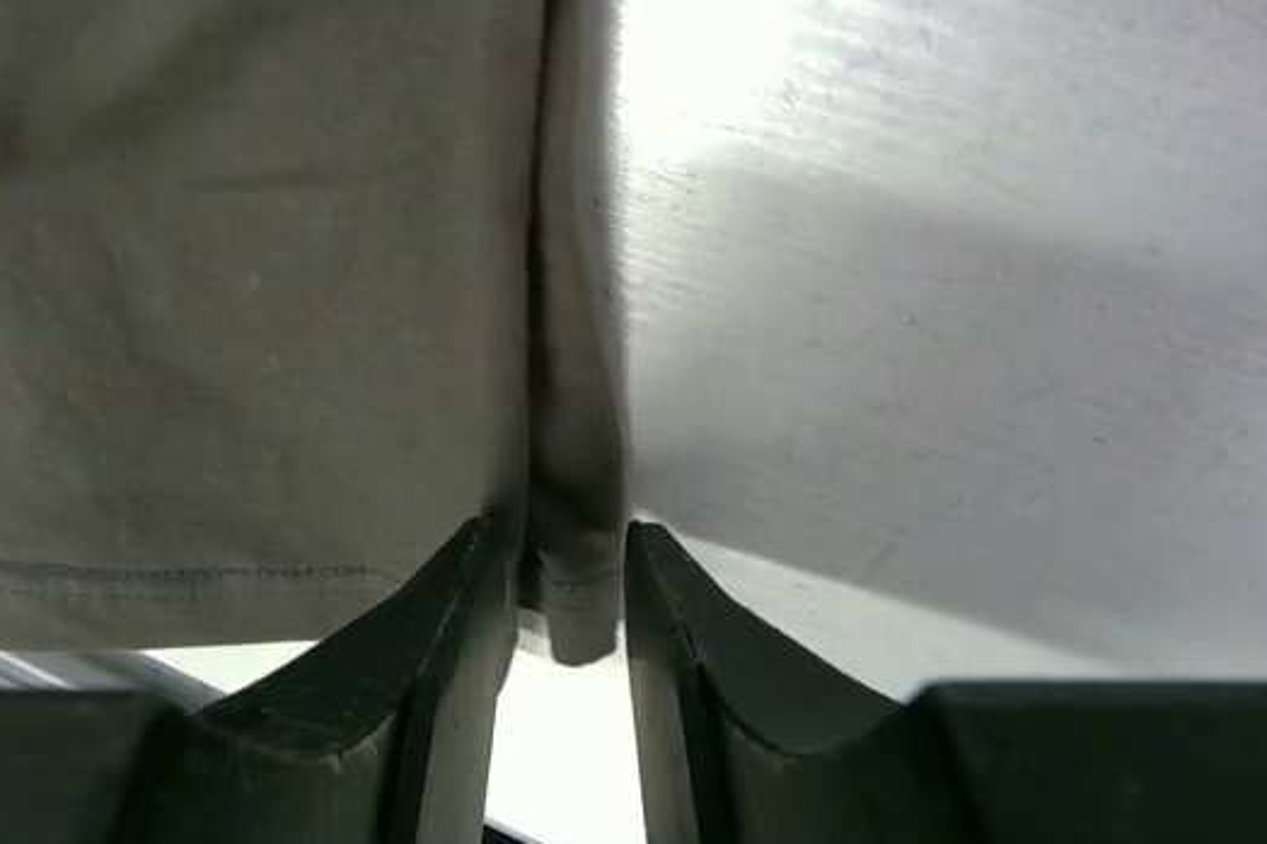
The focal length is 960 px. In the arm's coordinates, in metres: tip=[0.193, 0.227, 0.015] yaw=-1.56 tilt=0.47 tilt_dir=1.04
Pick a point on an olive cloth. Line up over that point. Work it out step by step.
Olive cloth: at (197, 235)
Spot straight below the gripper: (574, 479)
Error right in the picture ≈ -0.067 m
Error up in the picture ≈ 0.033 m
Picture right, in the arm's axes = (cos(yaw), sin(yaw)) = (cos(-1.56), sin(-1.56)) = (0.011, -1.000)
Picture up, in the arm's axes = (-sin(yaw), cos(yaw)) = (1.000, 0.011)
Move = error right · picture right + error up · picture up = -0.067 · (0.011, -1.000) + 0.033 · (1.000, 0.011) = (0.032, 0.067) m
Goal = tip + move = (0.193, 0.227) + (0.032, 0.067) = (0.225, 0.294) m
Length of the move = √(0.032² + 0.067²) = 0.074 m
Lined up before the move (within 0.02 m)? 0.074 ≥ 0.02, so no
